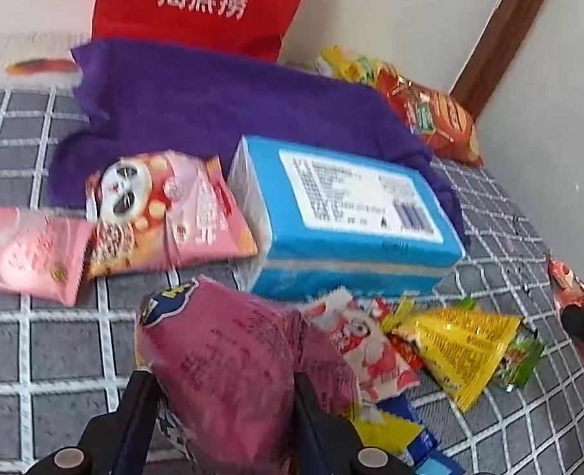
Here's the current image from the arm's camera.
Q: Is the surface at [118, 315] more distant from the camera than 90 mm?
A: yes
Q: please estimate depth for the surface at [50, 280]
Reply in plain English.
A: The surface at [50, 280] has a depth from the camera of 171 mm.
Q: which is deeper the surface at [85, 286] or the surface at [37, 456]
Reply in plain English.
A: Between the surface at [85, 286] and the surface at [37, 456], the more distant from the lens is the surface at [85, 286].
Q: How far from the camera would you say the surface at [367, 78] is? Reply in plain English.
A: The surface at [367, 78] is at a depth of 518 mm.
Q: I'm trying to tell which is farther from the camera, the surface at [123, 43] or the surface at [227, 380]. Reply in plain English.
A: Between the surface at [123, 43] and the surface at [227, 380], the greater distance from the camera belongs to the surface at [123, 43].
